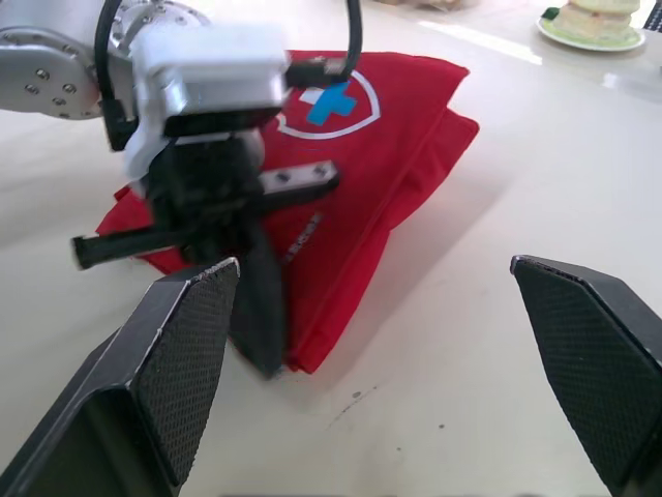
point <252, 281> vs point <25, 87> farther - point <25, 87>
point <252, 281> distance from the pouch seen at <393, 135> - 115 mm
distance between point <211, 201> and point <239, 30> - 67 mm
depth at the pouch seen at <393, 135> - 223 mm
depth at point <396, 377> - 177 mm
estimated 3D distance, point <396, 377> to point <25, 87> - 230 mm
point <338, 81> depth estimate - 186 mm
